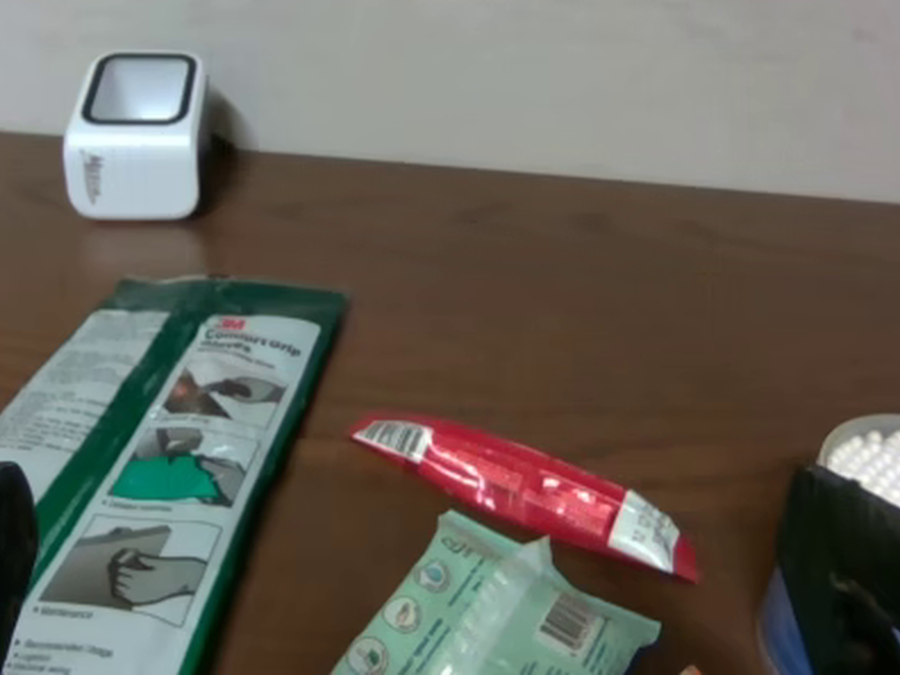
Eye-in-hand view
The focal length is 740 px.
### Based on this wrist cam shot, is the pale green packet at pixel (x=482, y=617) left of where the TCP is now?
no

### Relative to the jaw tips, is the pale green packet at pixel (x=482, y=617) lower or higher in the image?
lower

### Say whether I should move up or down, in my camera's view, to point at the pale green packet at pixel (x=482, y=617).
down

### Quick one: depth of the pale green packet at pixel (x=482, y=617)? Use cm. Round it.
about 24 cm

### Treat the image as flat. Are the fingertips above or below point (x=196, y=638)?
above

